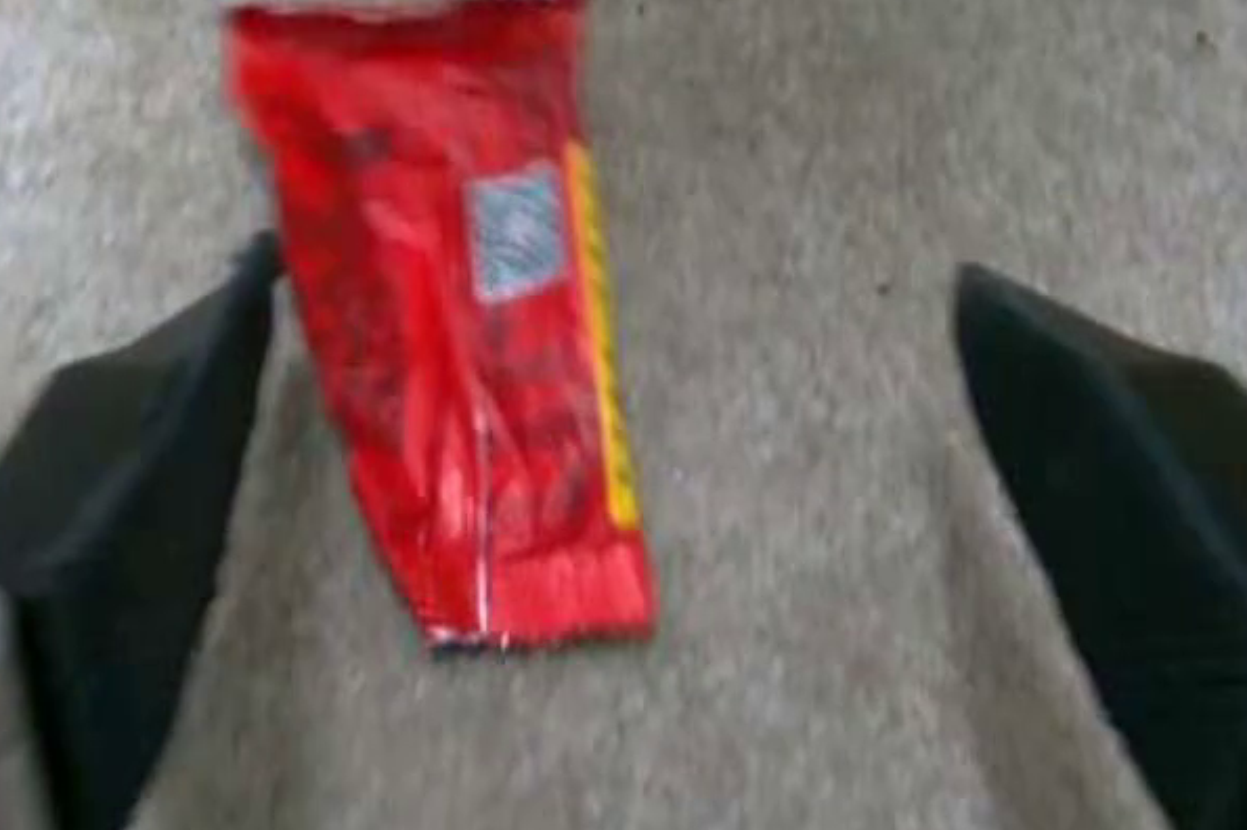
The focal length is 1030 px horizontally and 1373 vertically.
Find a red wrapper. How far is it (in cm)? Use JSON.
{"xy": [420, 133], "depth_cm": 14.1}
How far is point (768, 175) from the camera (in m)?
0.160
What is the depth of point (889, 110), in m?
0.170
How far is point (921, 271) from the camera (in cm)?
15.8
